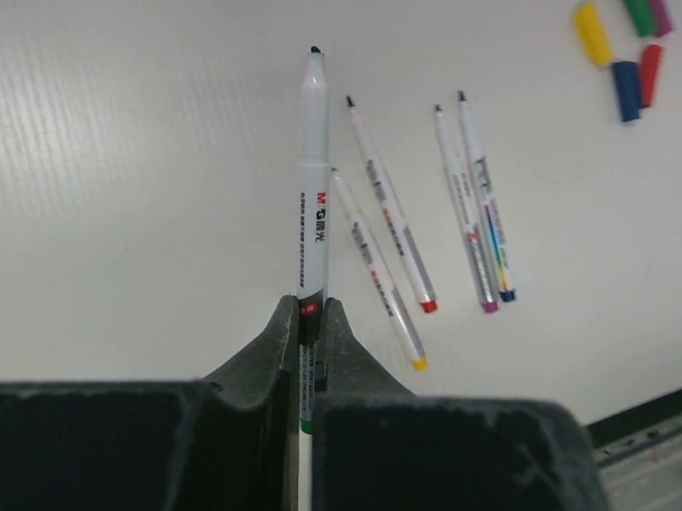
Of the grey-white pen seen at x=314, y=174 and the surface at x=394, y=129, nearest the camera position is the grey-white pen seen at x=314, y=174.
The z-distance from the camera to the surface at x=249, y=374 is 0.083 m.
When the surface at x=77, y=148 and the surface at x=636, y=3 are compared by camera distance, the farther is the surface at x=636, y=3.
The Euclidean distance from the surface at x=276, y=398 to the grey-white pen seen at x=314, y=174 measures 0.072 m.
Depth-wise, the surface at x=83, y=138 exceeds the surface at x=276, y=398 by 0.146 m.
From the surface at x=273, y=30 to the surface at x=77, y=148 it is 0.120 m.
